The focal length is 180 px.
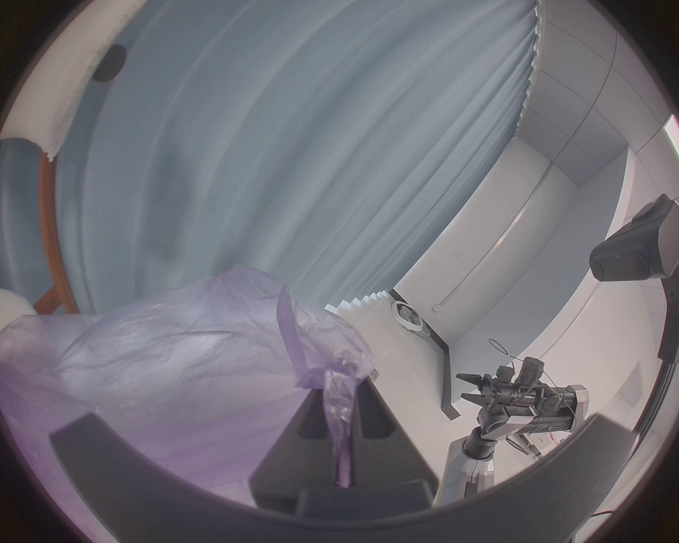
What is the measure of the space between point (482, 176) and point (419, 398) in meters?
2.237

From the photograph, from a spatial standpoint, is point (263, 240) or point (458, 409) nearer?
point (263, 240)

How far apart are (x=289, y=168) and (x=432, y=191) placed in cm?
84.6

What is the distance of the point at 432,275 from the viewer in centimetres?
207.1

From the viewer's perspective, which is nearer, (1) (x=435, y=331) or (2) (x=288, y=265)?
(2) (x=288, y=265)

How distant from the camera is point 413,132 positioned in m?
0.460

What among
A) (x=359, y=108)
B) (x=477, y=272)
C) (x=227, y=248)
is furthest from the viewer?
(x=477, y=272)

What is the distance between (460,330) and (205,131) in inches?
102.61

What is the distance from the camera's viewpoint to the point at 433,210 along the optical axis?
1164mm

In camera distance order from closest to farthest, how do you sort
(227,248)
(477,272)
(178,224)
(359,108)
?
(178,224) < (359,108) < (227,248) < (477,272)

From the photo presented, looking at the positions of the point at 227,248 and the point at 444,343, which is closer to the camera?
the point at 227,248

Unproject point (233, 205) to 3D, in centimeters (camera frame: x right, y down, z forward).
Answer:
(-23.9, -15.2, 36.6)

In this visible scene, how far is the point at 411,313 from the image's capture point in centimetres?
203.4

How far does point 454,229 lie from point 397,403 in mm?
1902

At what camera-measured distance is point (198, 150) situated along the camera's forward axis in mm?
224

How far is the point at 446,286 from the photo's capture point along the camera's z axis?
2.005 meters

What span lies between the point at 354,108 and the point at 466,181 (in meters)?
1.559

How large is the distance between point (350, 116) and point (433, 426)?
155.8 cm

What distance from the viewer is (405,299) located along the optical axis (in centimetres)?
223.4

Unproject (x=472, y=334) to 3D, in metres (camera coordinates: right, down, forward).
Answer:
(1.509, 0.702, 1.736)

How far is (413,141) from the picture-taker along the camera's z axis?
1.613 ft

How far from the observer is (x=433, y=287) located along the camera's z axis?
2.070 metres

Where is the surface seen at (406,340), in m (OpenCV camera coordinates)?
(0.632, 0.643, 1.610)
